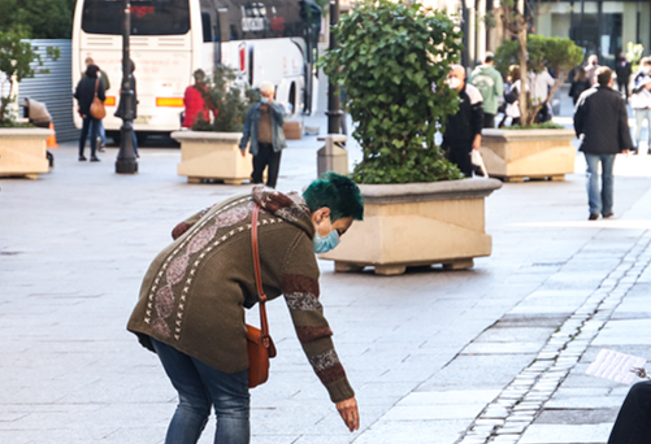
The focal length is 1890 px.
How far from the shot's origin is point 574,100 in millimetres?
46366

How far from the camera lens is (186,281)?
22.6ft

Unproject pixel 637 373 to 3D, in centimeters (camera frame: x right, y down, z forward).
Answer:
(113, 55, 688)

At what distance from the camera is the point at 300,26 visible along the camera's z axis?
44.4m

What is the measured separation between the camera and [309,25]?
4450 cm

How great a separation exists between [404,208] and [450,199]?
1.51ft

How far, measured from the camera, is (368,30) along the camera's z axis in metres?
16.0

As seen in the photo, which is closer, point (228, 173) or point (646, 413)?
point (646, 413)

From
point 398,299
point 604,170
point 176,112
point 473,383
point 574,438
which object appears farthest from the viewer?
point 176,112

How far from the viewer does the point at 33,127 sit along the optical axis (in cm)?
2773

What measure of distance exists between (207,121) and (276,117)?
4266 mm

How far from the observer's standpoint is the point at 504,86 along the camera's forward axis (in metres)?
34.6

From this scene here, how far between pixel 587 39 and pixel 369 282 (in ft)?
192

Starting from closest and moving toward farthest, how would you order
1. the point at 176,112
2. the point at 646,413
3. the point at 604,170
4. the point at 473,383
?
the point at 646,413 < the point at 473,383 < the point at 604,170 < the point at 176,112

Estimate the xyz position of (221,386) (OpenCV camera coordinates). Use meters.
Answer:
(-0.39, 0.61, 7.00)

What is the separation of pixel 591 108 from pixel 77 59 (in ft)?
58.3

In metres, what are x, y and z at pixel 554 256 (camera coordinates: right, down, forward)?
(2.04, 0.31, 16.90)

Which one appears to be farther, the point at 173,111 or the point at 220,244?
the point at 173,111

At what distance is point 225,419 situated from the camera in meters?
7.03

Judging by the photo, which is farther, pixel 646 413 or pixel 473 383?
pixel 473 383

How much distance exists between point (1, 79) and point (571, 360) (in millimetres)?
26149

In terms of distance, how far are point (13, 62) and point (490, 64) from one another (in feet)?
24.3

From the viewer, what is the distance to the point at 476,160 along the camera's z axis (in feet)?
70.0
